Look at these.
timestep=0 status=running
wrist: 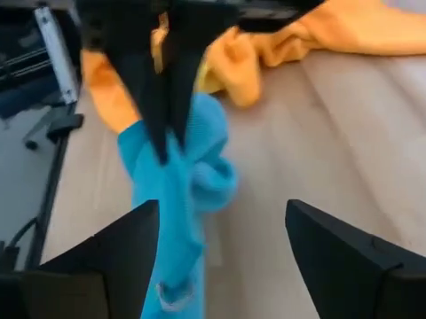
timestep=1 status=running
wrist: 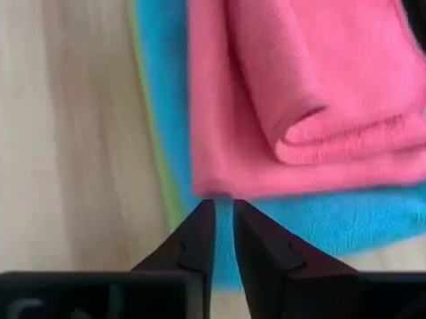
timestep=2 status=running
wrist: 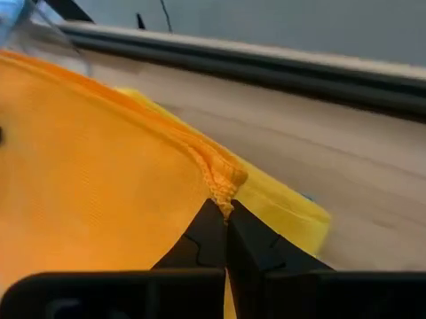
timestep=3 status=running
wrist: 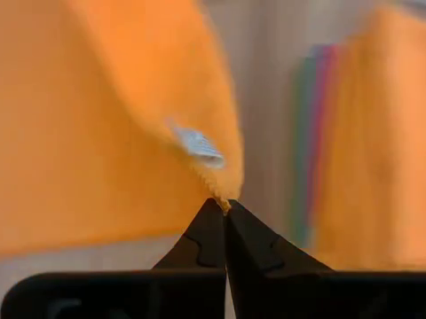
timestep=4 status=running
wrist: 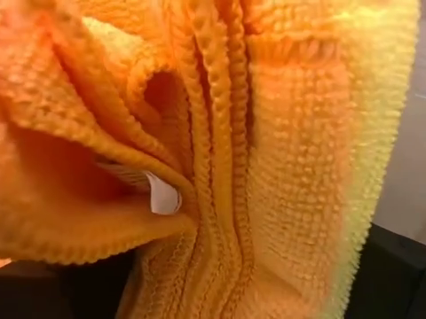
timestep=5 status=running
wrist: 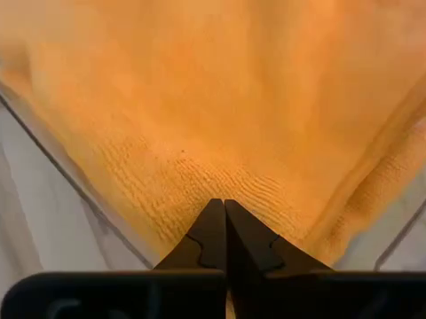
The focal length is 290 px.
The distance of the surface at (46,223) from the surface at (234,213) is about 178mm.
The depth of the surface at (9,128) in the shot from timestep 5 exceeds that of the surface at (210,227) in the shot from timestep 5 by 163mm.
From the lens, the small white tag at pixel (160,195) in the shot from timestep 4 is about 72mm away.
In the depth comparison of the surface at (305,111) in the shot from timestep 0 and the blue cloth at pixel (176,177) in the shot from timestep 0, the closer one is the blue cloth at pixel (176,177) in the shot from timestep 0.
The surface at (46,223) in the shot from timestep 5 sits 208mm from the camera.
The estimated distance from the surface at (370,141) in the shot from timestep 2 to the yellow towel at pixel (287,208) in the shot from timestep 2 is 75mm.
